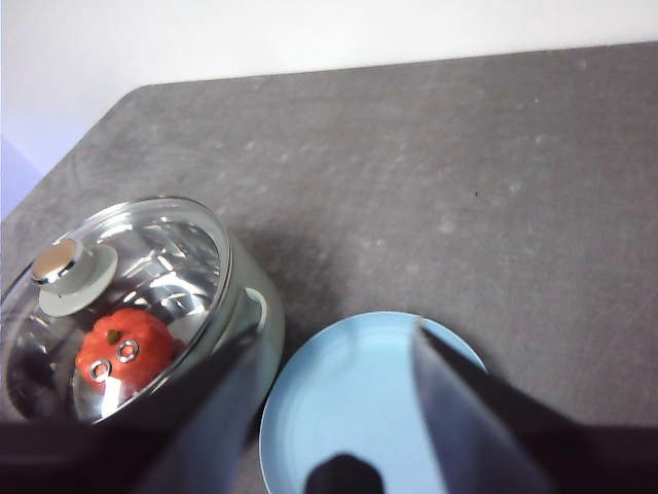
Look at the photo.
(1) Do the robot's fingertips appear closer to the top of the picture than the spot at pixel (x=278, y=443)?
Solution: Yes.
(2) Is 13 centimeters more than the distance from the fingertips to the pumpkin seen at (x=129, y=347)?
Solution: no
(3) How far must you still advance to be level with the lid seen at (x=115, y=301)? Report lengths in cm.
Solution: It's 31.5 centimeters.
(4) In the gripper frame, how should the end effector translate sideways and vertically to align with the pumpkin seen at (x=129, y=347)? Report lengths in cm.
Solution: It's 16.8 centimeters left and 14.1 centimeters down.
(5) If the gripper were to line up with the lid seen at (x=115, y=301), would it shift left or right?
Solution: left
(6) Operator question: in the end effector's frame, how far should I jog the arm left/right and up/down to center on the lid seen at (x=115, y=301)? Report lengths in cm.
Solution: Move the gripper 22.9 centimeters left and 15.6 centimeters down.
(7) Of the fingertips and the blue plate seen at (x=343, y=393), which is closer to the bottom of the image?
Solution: The blue plate seen at (x=343, y=393) is closer to the bottom edge than the fingertips.
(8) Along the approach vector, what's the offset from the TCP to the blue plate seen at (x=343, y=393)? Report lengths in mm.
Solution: 229 millimeters more.
